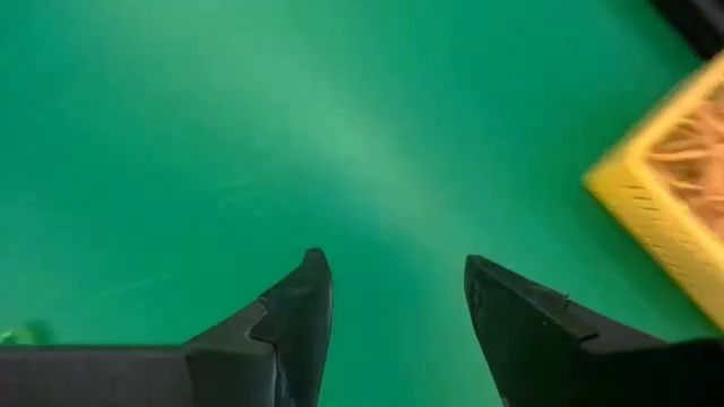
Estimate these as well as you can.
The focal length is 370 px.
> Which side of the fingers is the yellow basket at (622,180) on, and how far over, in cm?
Right: 10.8 centimeters
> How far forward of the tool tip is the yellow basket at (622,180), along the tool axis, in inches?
2.6 inches
